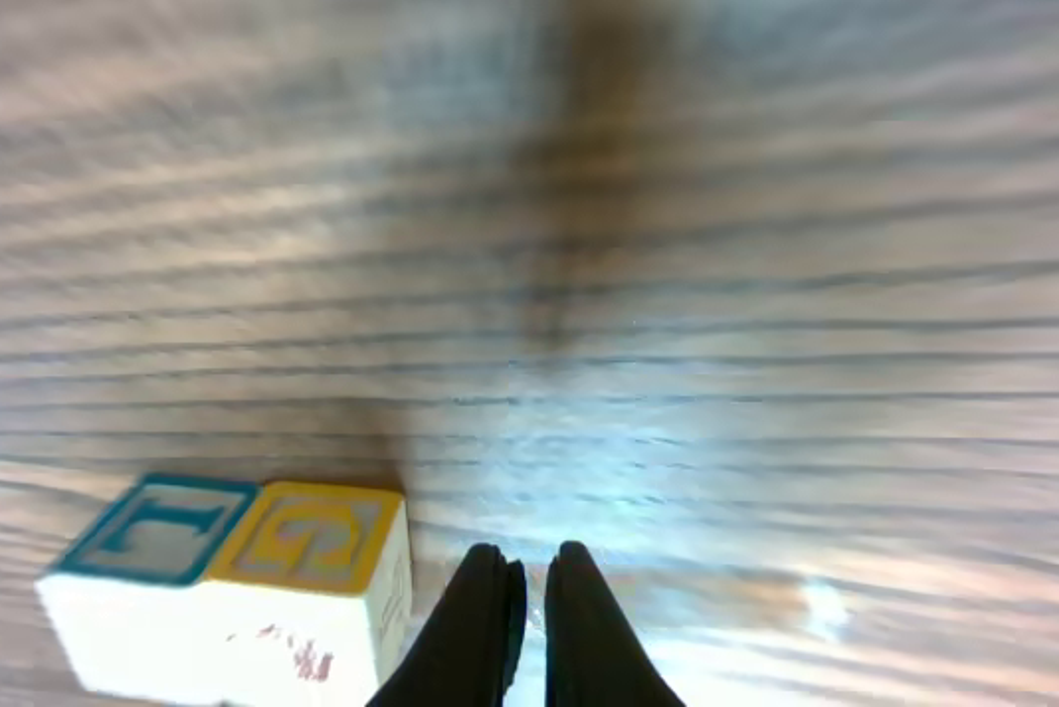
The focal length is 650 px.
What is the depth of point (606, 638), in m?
0.066
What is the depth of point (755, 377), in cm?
11.1
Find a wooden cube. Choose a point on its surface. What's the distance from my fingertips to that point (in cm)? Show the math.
Where the fingertips would meet: at (504, 579), depth ~ 9.5 cm
Wooden cube: at (224, 595), depth ~ 11.1 cm
Ahead = object depth - fingertip depth = 11.1 - 9.5 = 1.6 cm
Right of the fingertips ~ -4.8 cm
Down from the fingertips ~ 0.8 cm
Total distance = sqrt(ahead**2 + right**2 + down**2) = sqrt(1.6**2 + (-4.8)**2 + 0.8**2) = 5.1 cm
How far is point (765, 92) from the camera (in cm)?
9.2
